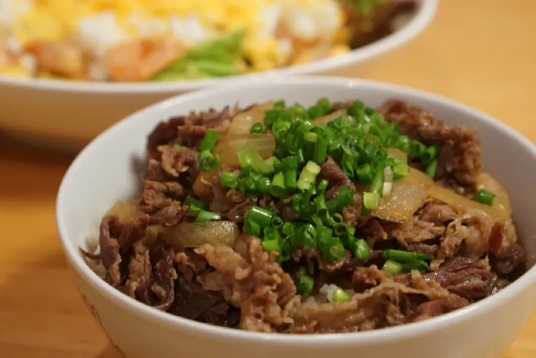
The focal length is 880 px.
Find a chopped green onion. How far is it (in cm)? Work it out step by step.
Position in the image: (405, 255)
Edges: (382, 253), (433, 257)
Size in pixels = √((433 − 382)² + (257 − 253)²) = 51 px
Actual size ≈ 1.3 cm
Distance = focal length × actual size ÷ size in pixels = 880 × 1.3 ÷ 51 = 22.4 cm
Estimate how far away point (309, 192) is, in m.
0.227
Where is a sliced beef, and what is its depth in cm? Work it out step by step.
Position in the image: (370, 308)
Edges: (291, 325), (465, 301)
Size in pixels = √((465 − 291)² + (325 − 301)²) = 176 px
Actual size ≈ 4.2 cm
Distance = focal length × actual size ÷ size in pixels = 880 × 4.2 ÷ 176 = 21.0 cm
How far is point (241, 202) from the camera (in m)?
0.233
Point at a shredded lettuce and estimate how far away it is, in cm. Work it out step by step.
Position in the image: (207, 60)
Edges: (152, 80), (241, 46)
Size in pixels = √((241 − 152)² + (80 − 46)²) = 95 px
Actual size ≈ 4.2 cm
Distance = focal length × actual size ÷ size in pixels = 880 × 4.2 ÷ 95 = 38.9 cm
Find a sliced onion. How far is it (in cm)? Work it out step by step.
Position in the image: (467, 203)
Edges: (429, 190), (509, 218)
Size in pixels = √((509 − 429)² + (218 − 190)²) = 85 px
Actual size ≈ 2.4 cm
Distance = focal length × actual size ÷ size in pixels = 880 × 2.4 ÷ 85 = 24.8 cm
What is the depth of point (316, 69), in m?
0.336
